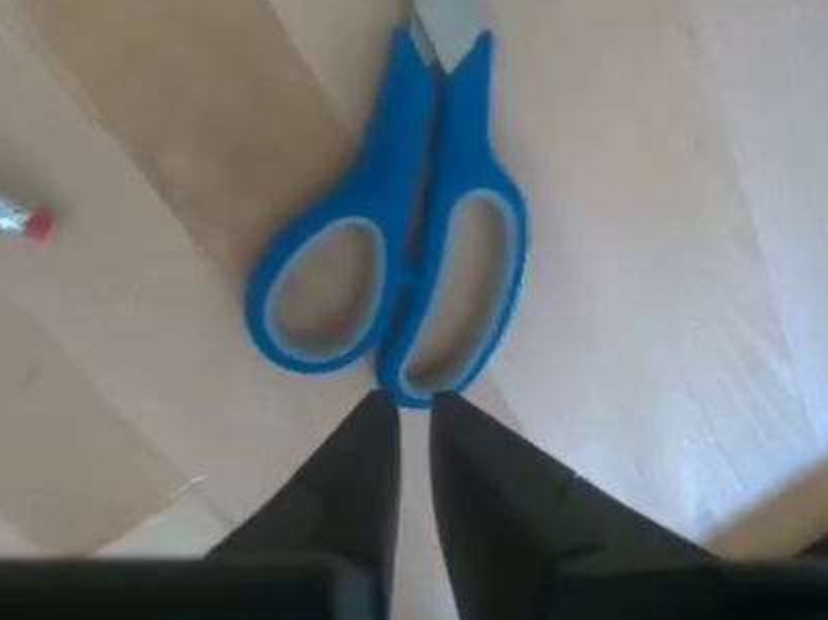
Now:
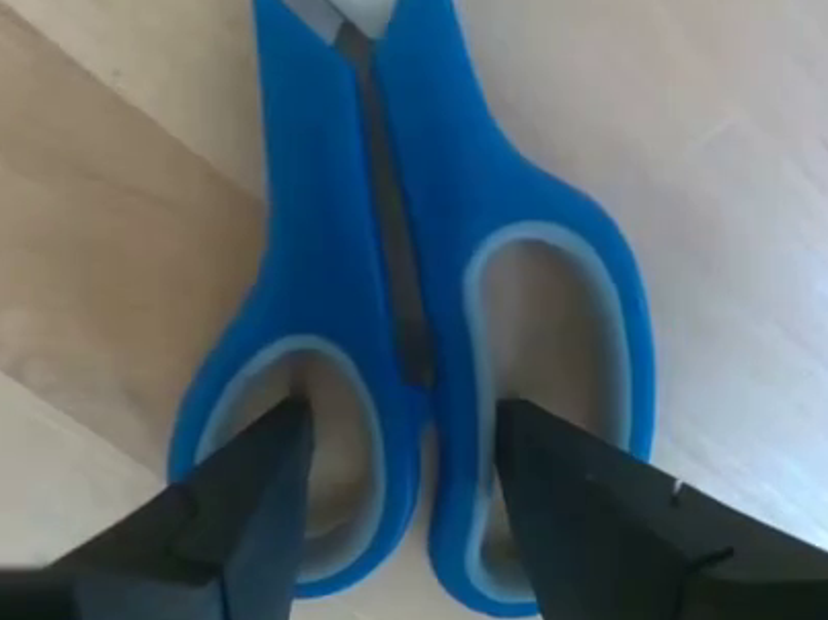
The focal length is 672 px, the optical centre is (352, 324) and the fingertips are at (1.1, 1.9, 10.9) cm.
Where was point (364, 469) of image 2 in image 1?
[354, 302]
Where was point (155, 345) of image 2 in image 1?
[255, 194]
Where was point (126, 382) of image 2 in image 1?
[229, 214]
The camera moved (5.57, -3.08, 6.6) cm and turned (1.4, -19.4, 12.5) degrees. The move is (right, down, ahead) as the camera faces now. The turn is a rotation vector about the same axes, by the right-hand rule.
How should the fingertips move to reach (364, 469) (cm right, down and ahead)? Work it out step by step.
Same point in image 1: (354, 302)
Lens distortion: small
Corrected for the turn = (354, 302) rotated by (-1.4, 19.4, -12.5) degrees = (585, 292)
Parallax in x = 585 - 364 = 221 px
Pixels from centre = 585 - 352 = 233 px
Depth = (focal length · move right - pixels from centre · move ahead) / parallax = (672 · 5.57 - 233 · 6.6) / 221 = (3743.04 - 1537.8) / 221 = 2205.24 / 221 = 10.0 cm
Right of the camera = (x - centre x) · depth / focal length = (364 - 352) · 10.0 / 672 = 0.2 cm
Down from the camera = (y - centre y) · depth / focal length = (469 - 324) · 10.0 / 672 = 2.2 cm
From the fingertips = (right, down, depth) - fingertips = (0.2, 2.2, 10.0) - (1.1, 1.9, 10.9) = (-0.9, 0.3, -0.9) cm
Is that point where the fingertips would close? yes
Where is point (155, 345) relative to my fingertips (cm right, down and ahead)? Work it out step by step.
Same point in image 1: (255, 194)
Lens distortion: small
Corrected for the turn = (255, 194) rotated by (-1.4, 19.4, -12.5) degrees = (459, 210)
Parallax in x = 459 - 155 = 304 px
Pixels from centre = 459 - 352 = 107 px
Depth = (focal length · move right - pixels from centre · move ahead) / parallax = (672 · 5.57 - 107 · 6.6) / 304 = (3743.04 - 706.2) / 304 = 3036.84 / 304 = 10.0 cm
Right of the camera = (x - centre x) · depth / focal length = (155 - 352) · 10.0 / 672 = -2.9 cm
Down from the camera = (y - centre y) · depth / focal length = (345 - 324) · 10.0 / 672 = 0.3 cm
From the fingertips = (right, down, depth) - fingertips = (-2.9, 0.3, 10.0) - (1.1, 1.9, 10.9) = (-4.0, -1.6, -0.9) cm
Is that point where the fingertips would close? maybe
